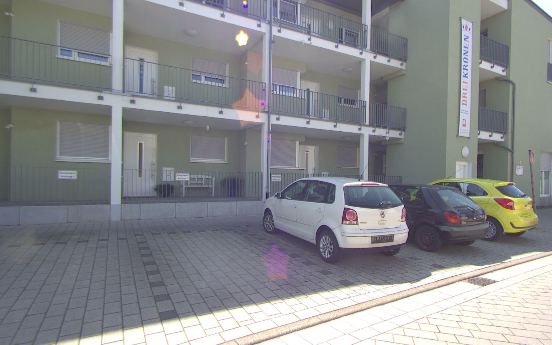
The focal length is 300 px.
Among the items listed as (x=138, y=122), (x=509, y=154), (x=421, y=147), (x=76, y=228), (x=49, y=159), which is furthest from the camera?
(x=509, y=154)

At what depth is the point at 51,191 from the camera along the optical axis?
8998 mm

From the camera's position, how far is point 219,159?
12218mm

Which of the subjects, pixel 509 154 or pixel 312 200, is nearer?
pixel 312 200

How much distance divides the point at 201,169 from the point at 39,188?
511 centimetres

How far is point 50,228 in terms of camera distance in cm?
660

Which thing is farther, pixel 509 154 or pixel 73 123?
pixel 509 154

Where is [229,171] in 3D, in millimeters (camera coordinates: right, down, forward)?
(-1936, -38, 12438)

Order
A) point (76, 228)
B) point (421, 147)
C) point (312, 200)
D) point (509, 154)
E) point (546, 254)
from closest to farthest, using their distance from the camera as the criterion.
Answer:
point (312, 200) < point (546, 254) < point (76, 228) < point (421, 147) < point (509, 154)

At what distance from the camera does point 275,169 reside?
12.8 m

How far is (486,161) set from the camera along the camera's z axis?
15163 millimetres

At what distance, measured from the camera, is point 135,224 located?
24.0 feet

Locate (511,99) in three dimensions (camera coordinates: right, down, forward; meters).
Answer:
(11.27, -3.34, 14.61)

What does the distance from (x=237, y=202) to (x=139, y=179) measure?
3.86 metres

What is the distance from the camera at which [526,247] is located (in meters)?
6.80

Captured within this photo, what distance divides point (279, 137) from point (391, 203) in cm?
798

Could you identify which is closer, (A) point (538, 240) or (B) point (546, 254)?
(B) point (546, 254)

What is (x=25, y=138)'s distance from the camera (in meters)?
8.70

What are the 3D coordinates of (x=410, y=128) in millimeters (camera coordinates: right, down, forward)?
(6051, -1889, 13617)

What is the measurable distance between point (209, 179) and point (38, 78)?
6115mm

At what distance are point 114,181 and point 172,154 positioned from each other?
3.17 meters

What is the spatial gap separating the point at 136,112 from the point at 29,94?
279 cm

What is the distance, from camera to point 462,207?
6127 millimetres
